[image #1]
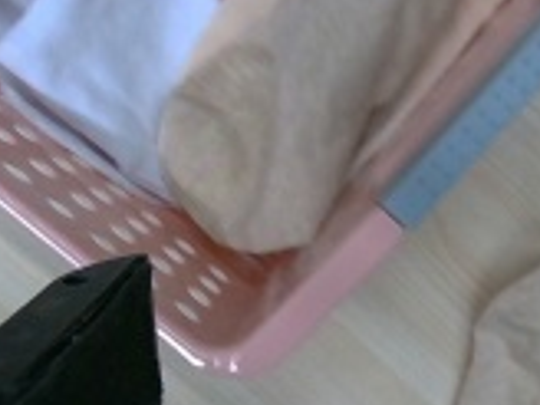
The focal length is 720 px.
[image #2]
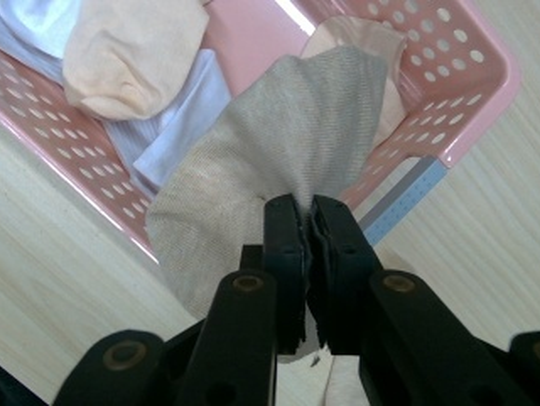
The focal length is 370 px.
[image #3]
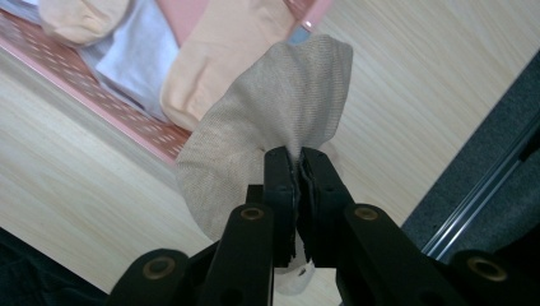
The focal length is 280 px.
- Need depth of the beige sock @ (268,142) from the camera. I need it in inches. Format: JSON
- {"value_in": 5.5}
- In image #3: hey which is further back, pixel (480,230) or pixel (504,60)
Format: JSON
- {"value": "pixel (480,230)"}
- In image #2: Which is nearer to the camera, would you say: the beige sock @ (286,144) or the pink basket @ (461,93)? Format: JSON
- {"value": "beige sock"}
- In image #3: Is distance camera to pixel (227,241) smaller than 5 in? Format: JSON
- {"value": true}
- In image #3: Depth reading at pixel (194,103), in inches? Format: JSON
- {"value_in": 10.8}
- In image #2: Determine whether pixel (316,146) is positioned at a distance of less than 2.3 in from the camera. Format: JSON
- {"value": false}
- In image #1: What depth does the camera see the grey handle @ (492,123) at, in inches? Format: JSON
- {"value_in": 7.3}
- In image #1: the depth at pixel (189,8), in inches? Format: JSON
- {"value_in": 10.3}
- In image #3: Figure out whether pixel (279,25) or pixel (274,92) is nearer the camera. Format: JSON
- {"value": "pixel (274,92)"}
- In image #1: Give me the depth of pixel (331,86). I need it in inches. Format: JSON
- {"value_in": 8.7}
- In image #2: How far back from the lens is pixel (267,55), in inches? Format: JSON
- {"value_in": 10.2}
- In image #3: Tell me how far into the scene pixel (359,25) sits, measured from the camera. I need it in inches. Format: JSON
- {"value_in": 11.8}
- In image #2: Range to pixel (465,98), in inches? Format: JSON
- {"value_in": 8.5}
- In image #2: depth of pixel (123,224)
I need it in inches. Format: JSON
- {"value_in": 7.3}
